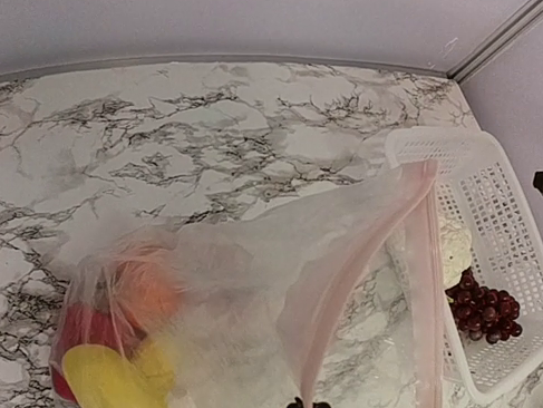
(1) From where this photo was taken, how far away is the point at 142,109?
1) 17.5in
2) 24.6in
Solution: 1
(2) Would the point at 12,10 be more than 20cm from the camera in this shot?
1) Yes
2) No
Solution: 1
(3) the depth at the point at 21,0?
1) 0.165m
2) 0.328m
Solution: 2
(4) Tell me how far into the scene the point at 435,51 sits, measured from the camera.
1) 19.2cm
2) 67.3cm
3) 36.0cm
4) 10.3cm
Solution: 2
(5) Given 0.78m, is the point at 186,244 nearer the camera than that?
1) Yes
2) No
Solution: 1
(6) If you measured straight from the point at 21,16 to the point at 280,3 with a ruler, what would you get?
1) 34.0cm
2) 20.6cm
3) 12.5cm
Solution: 1
